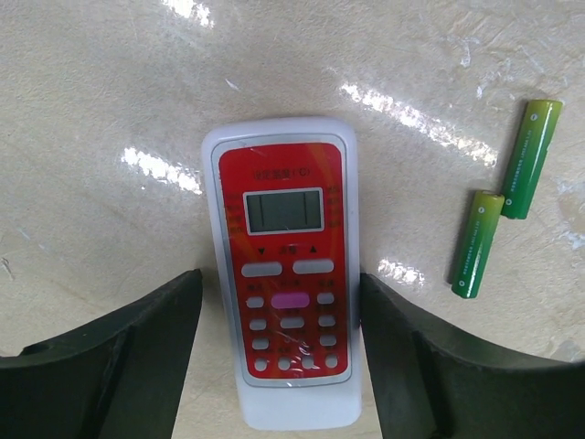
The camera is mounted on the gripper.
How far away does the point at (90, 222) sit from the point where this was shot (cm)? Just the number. 14.4
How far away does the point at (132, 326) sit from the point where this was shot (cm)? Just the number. 8.8
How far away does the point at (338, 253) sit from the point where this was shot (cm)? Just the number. 12.9
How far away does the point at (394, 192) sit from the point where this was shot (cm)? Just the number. 14.0
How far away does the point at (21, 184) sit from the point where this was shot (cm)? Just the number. 14.0
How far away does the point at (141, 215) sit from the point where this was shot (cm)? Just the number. 14.3
